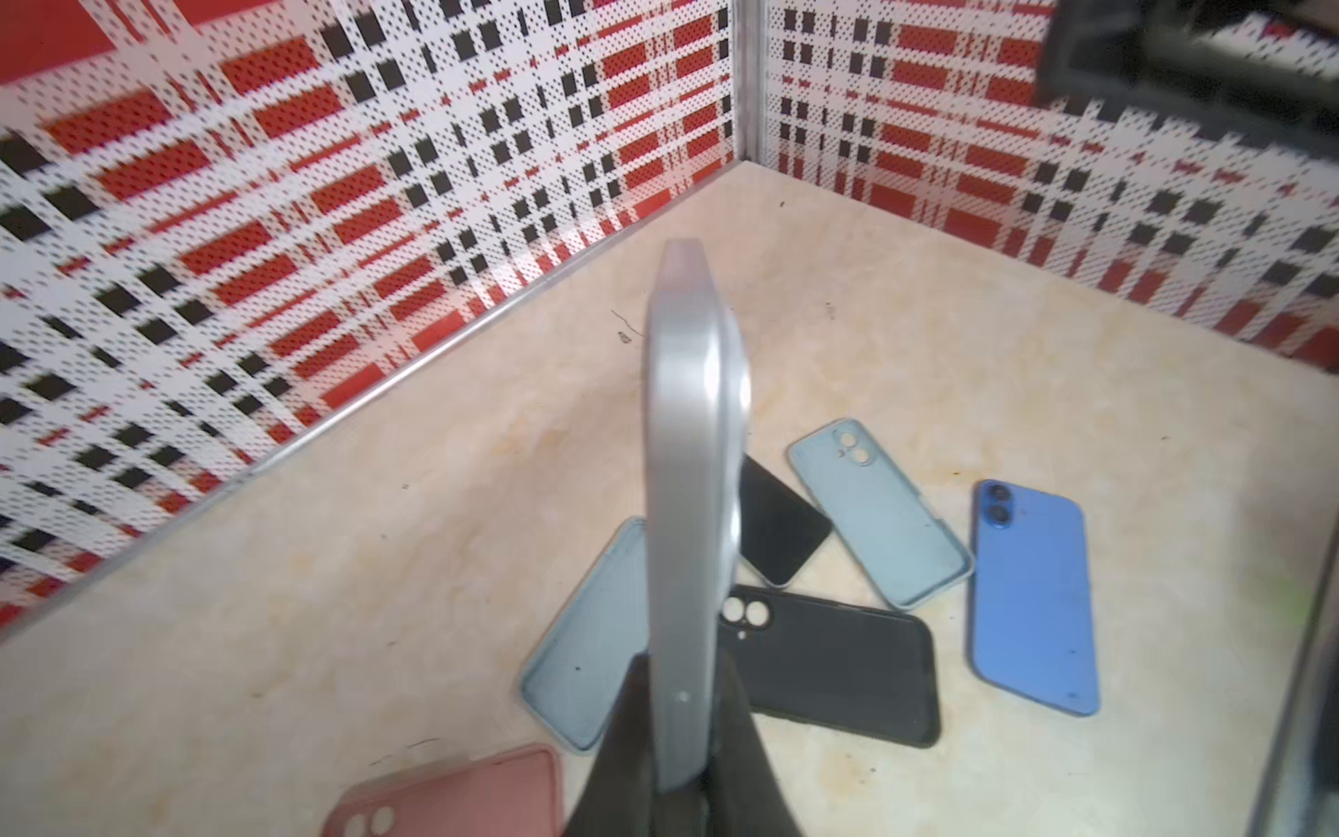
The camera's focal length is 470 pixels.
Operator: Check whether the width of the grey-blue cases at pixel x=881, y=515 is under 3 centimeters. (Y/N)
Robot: N
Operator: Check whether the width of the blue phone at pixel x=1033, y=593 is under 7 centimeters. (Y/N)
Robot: N
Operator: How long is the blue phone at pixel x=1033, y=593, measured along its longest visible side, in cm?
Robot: 14.4 centimeters
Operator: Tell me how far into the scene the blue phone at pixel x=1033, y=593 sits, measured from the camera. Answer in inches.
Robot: 13.0 inches
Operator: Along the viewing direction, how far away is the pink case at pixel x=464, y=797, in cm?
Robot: 30.2 centimeters
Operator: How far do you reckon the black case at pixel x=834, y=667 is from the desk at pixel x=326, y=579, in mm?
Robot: 419 millimeters
